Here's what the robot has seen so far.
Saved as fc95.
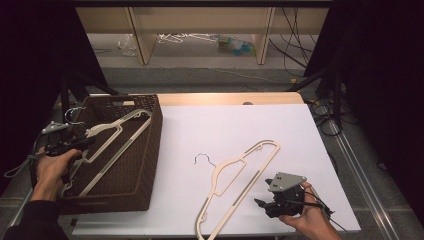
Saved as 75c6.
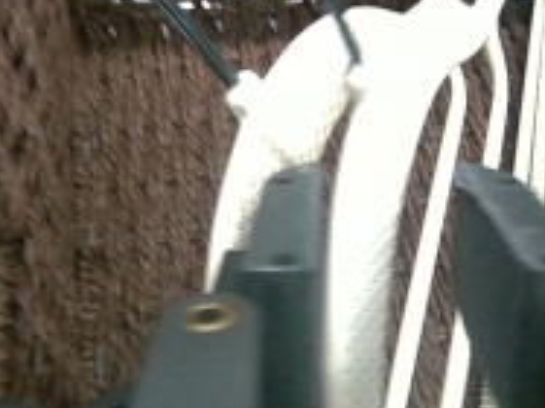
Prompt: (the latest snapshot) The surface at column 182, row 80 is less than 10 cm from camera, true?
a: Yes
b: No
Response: b

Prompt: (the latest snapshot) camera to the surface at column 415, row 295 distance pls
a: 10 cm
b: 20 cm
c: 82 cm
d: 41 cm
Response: b

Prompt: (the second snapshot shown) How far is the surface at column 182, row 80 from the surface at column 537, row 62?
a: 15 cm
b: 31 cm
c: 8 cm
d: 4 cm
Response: a

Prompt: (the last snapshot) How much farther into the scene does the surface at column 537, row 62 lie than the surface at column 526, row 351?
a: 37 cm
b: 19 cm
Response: b

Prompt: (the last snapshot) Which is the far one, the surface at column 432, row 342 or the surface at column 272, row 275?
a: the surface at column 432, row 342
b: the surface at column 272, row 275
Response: a

